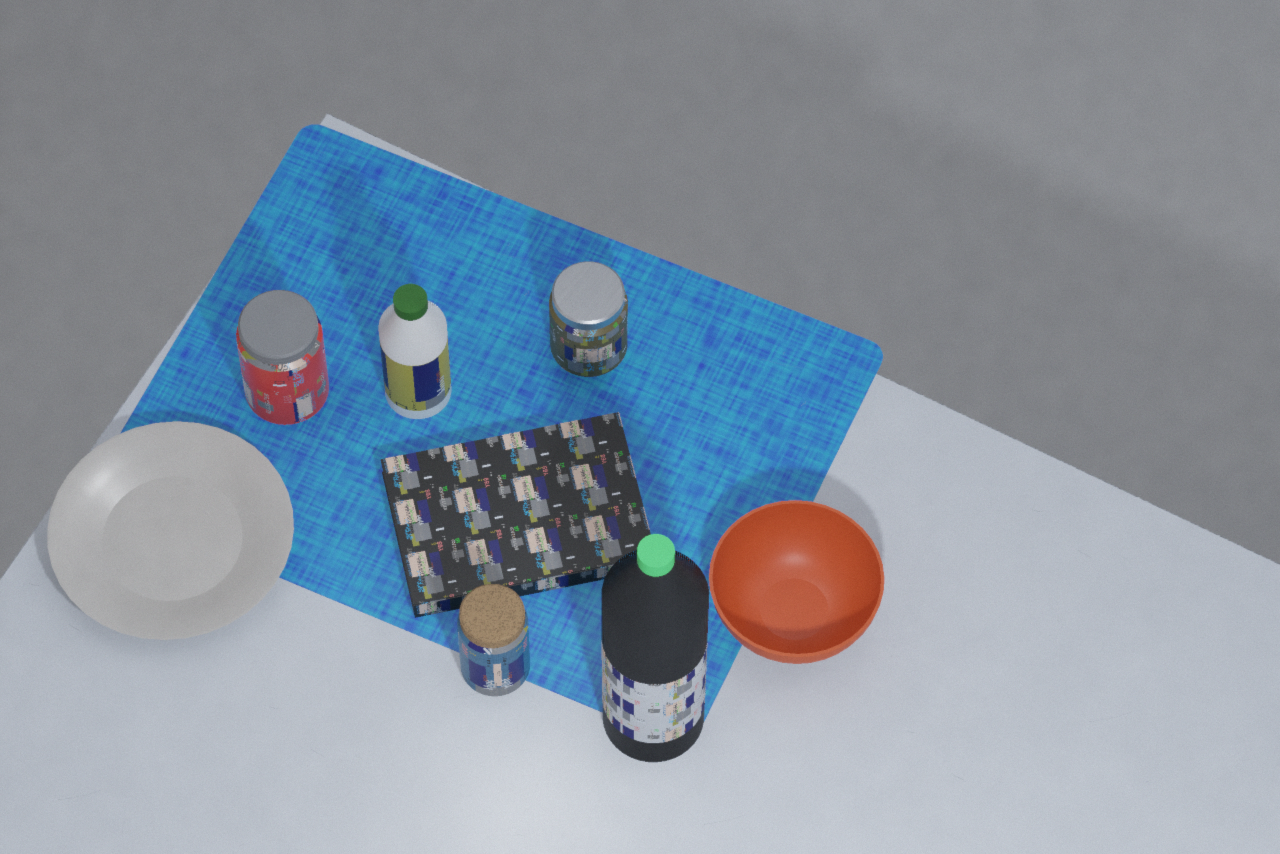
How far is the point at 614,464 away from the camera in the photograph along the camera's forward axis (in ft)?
12.013

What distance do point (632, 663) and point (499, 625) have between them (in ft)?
0.508

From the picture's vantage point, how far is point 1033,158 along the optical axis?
4.589m

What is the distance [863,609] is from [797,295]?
3.152ft

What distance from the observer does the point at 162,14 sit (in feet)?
15.348

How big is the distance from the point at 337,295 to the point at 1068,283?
41.27 inches

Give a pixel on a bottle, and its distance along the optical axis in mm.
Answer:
(654, 651), 3358 mm

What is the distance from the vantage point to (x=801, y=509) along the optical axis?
11.826 feet

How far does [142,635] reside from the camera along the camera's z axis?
3581 mm

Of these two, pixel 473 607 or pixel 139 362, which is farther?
pixel 139 362

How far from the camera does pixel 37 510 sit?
4.371 m

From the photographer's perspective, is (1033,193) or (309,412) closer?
(309,412)

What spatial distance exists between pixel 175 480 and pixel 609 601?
20.19 inches

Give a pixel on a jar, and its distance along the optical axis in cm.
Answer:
(282,357), 360.3 cm

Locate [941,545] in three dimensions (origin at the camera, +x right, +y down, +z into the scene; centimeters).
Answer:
(26.6, 10.5, 365.2)

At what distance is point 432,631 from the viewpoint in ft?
11.837

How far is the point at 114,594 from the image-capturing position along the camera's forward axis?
11.858 ft

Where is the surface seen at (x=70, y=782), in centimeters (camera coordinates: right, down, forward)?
(-48.7, 30.4, 353.8)

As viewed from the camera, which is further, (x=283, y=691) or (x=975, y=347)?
(x=975, y=347)
